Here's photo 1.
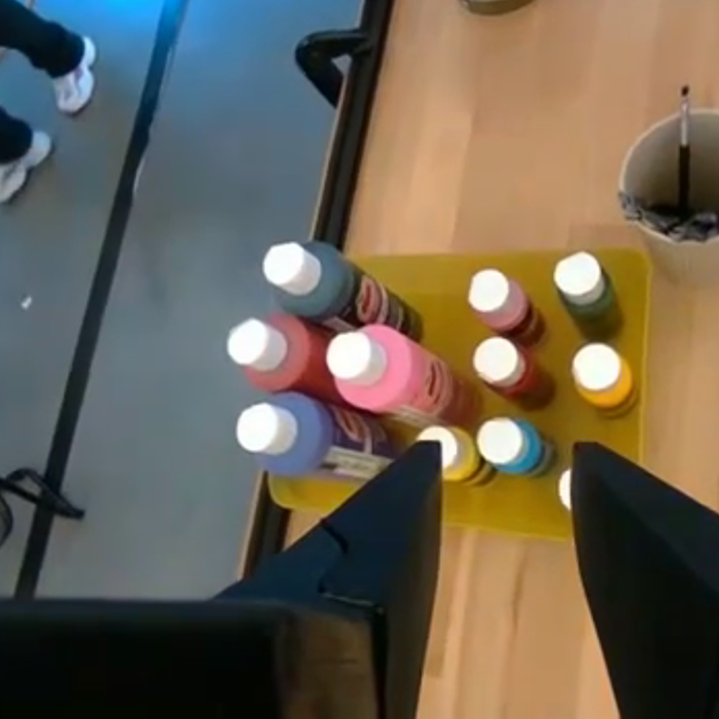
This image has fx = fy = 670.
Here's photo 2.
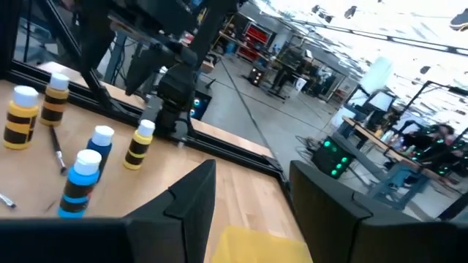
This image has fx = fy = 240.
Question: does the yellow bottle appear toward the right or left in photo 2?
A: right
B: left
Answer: B

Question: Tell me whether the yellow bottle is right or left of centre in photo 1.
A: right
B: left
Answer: A

